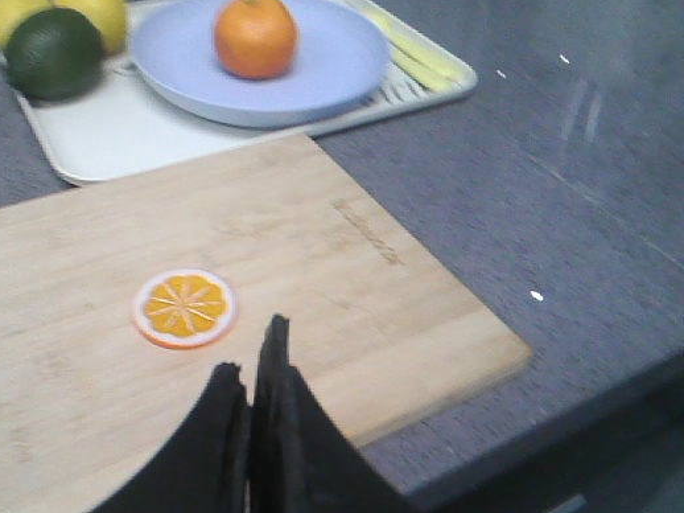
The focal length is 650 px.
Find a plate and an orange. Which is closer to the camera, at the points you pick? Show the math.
Plate: pixel (342, 58), depth ≈ 61.3 cm
Orange: pixel (256, 32), depth ≈ 53.3 cm
Depths: 53.3 < 61.3
Answer: orange
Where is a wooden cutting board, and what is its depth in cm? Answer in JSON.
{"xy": [13, 398], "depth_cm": 31.9}
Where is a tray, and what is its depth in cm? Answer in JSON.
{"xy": [119, 131], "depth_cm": 51.8}
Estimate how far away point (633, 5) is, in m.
0.727
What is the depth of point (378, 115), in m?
0.537
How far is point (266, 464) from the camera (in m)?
0.104
